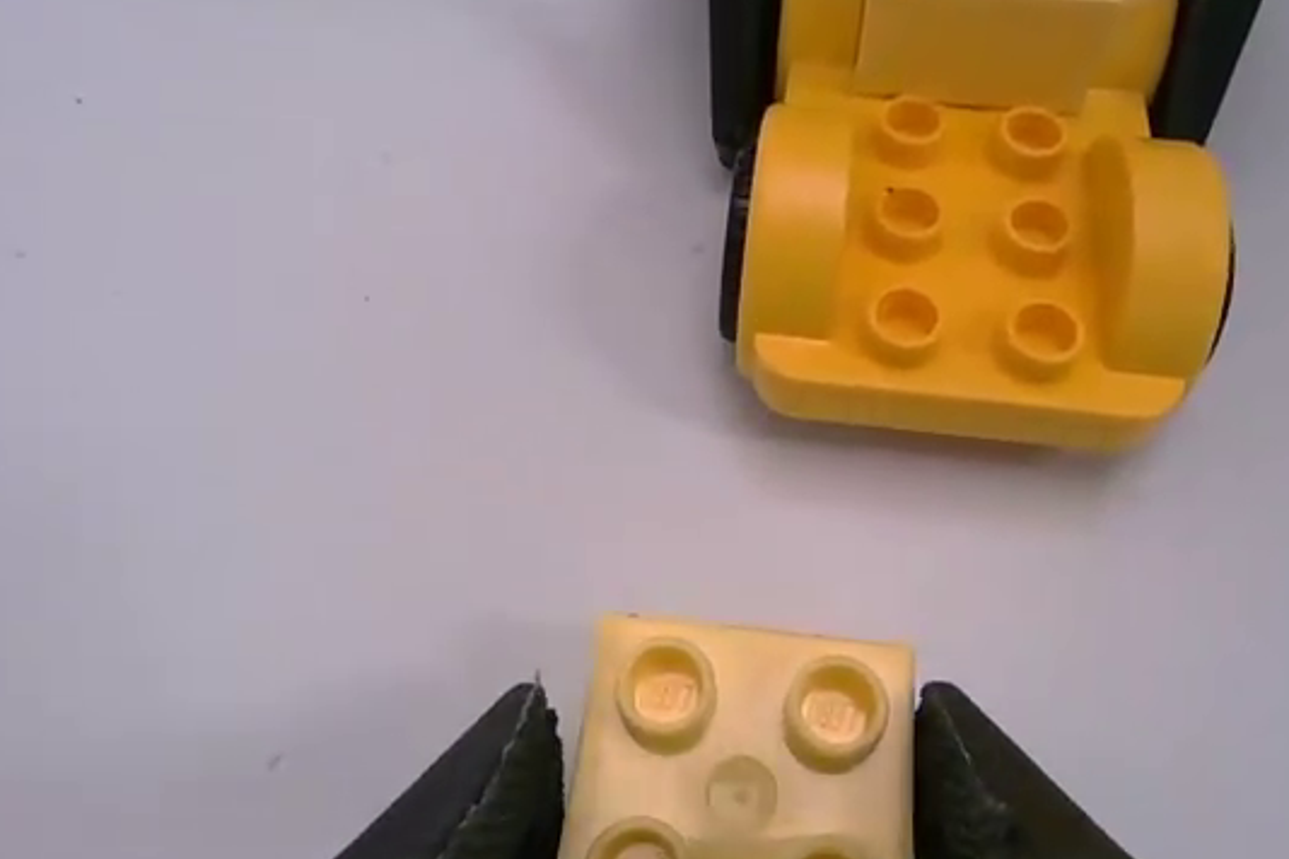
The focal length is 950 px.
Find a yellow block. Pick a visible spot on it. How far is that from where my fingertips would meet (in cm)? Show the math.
Where the fingertips would meet: at (725, 739), depth ≈ 9.5 cm
Yellow block: at (739, 809), depth ≈ 8.5 cm
Forward = object depth - fingertip depth = 8.5 - 9.5 = -1.0 cm
Right of the fingertips ≈ 0.1 cm
Down from the fingertips ≈ 0.3 cm
Total distance = sqrt(forward^2 + right^2 + down^2) = sqrt((-1.0)^2 + 0.1^2 + 0.3^2) = 1.0 cm
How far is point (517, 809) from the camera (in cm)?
7.9
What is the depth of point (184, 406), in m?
0.132
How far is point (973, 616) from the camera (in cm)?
11.8
